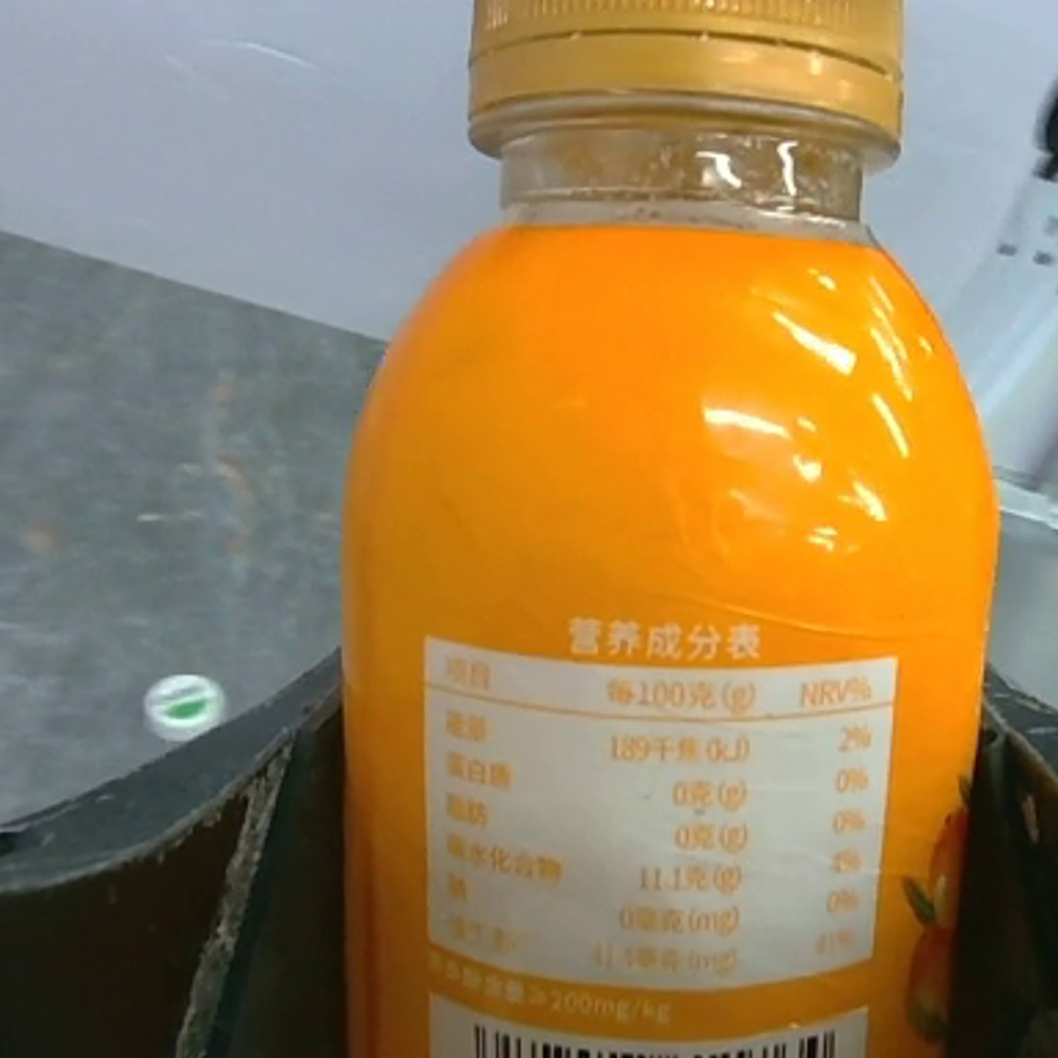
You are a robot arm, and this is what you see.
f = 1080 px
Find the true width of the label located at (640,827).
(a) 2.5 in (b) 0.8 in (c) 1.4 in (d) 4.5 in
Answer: (c)
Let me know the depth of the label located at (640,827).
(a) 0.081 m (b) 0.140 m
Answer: (a)
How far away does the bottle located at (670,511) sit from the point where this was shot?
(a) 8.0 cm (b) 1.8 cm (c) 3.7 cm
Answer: (a)
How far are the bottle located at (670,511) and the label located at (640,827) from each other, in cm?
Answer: 2.4 cm.
